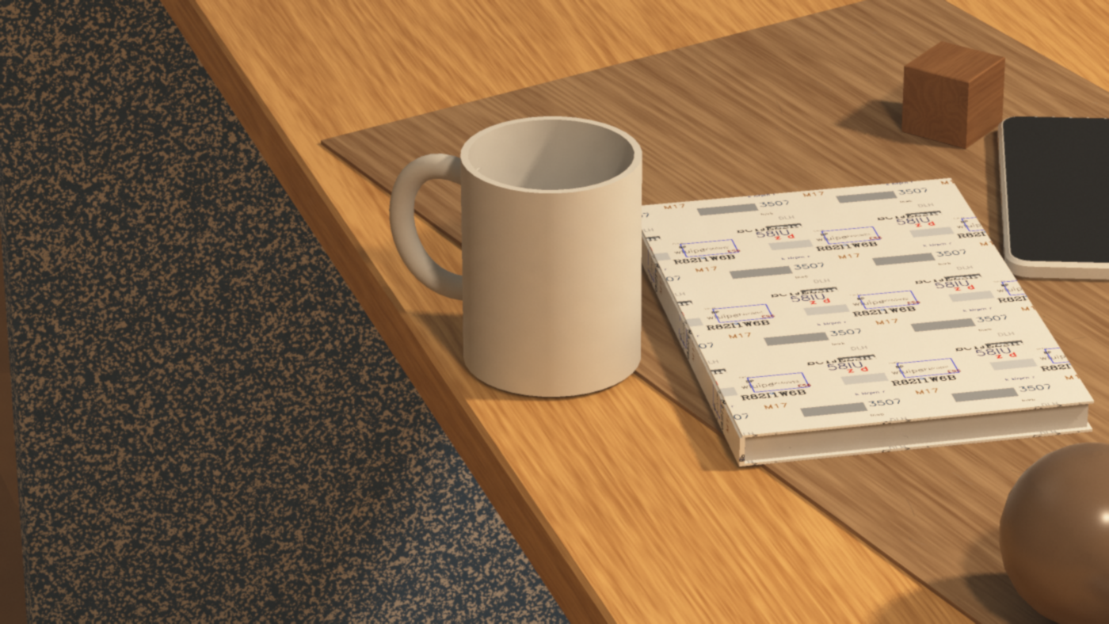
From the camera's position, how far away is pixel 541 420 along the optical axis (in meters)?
1.74

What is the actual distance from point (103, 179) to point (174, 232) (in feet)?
0.19

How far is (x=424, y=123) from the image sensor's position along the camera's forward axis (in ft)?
6.52

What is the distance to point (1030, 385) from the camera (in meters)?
1.74

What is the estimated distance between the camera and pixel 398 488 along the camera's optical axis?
110.45 inches

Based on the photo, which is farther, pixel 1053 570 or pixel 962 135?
pixel 962 135

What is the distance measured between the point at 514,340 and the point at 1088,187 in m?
0.30

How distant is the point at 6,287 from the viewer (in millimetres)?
2671

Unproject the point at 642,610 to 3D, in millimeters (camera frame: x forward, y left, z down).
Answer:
(1615, -32, 108)

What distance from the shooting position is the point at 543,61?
2.05 metres

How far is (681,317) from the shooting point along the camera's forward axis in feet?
5.87

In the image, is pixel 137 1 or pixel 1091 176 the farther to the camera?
pixel 137 1

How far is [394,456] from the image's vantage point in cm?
279.4

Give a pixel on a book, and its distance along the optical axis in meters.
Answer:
(855,323), 1.783 meters

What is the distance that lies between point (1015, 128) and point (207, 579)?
0.96 m

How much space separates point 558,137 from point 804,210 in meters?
0.14

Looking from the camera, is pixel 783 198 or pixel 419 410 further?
pixel 419 410

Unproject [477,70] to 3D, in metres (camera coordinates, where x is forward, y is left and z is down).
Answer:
(2.043, 0.035, -0.110)

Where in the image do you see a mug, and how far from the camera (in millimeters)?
[539, 252], 1728 millimeters
